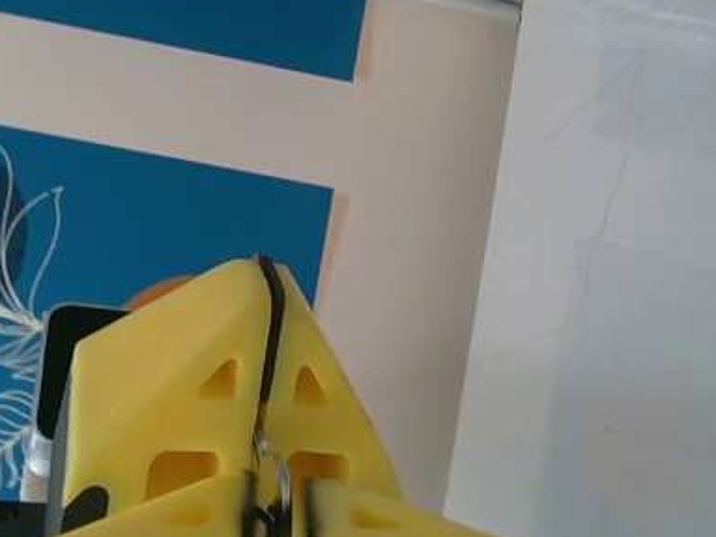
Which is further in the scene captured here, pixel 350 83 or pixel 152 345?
pixel 350 83

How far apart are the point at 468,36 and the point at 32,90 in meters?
0.433

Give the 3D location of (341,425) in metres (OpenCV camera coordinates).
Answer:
(-0.003, 0.022, 0.104)

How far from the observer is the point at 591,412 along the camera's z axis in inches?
17.35

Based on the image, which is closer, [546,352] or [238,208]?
[546,352]

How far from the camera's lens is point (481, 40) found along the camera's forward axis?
0.755m

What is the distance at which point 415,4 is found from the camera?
2.444 ft

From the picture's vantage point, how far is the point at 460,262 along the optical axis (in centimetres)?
73.4

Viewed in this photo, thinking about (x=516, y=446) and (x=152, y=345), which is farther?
(x=516, y=446)

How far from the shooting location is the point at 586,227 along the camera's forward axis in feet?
1.602

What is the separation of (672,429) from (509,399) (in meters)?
0.188

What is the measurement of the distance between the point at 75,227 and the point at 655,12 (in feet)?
1.640

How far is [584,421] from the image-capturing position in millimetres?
446

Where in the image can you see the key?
[285, 496]

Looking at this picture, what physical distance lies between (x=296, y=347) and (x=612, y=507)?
0.352 metres

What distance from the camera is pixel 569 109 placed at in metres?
0.542

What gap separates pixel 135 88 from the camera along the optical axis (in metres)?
0.682

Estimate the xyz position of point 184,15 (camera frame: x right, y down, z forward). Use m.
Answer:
(-0.169, -0.247, 0.696)
